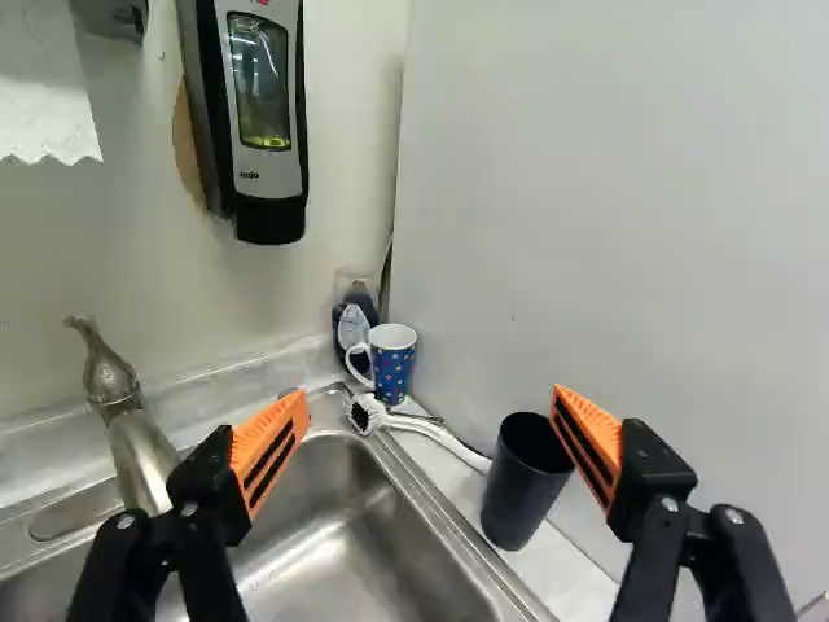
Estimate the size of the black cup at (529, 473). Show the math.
Physical span ≈ 18.1 cm
Endpoints: (510, 550), (544, 417)
Span in pixels = sqrt((544 - 510)^2 + (550 - 417)^2) = 137 px
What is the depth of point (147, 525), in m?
0.101
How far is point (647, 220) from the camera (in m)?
0.283
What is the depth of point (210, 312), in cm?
48.9
